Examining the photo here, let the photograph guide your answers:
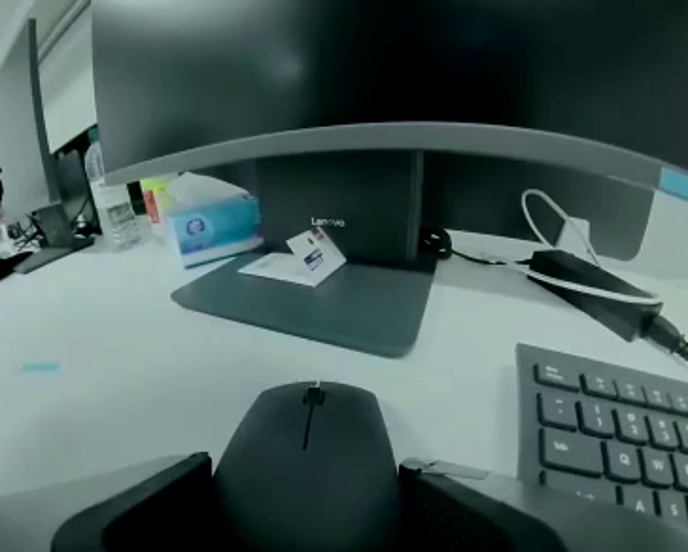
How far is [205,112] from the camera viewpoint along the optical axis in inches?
8.13

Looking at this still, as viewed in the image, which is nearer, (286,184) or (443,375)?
(443,375)

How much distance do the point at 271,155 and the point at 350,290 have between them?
118 mm

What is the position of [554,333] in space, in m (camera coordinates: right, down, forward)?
(0.153, 0.037, 0.183)

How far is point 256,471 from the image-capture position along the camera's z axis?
82 mm

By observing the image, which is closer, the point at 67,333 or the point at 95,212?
the point at 67,333

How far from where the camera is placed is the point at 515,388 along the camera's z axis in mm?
139

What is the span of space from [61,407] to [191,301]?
128 mm

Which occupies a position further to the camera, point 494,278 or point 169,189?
point 169,189

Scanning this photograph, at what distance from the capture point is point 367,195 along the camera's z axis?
258 millimetres

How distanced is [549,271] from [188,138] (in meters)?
0.348

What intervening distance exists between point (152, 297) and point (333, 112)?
236mm

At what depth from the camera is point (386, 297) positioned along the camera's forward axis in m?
0.217

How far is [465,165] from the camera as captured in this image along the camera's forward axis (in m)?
0.392

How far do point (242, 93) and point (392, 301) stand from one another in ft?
0.628

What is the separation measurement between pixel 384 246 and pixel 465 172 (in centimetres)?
22.2

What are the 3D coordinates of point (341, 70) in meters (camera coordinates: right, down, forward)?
(0.001, -0.130, 0.165)

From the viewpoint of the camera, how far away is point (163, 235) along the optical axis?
0.409 meters

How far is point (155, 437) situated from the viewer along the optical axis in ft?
0.350

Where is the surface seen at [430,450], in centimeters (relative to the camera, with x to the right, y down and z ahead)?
(3.9, 7.4, 10.9)

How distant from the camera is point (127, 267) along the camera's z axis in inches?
13.37

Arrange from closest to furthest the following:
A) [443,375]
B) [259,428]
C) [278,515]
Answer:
[278,515] < [259,428] < [443,375]

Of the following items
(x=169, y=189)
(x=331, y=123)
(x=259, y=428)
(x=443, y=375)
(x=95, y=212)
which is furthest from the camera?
(x=95, y=212)
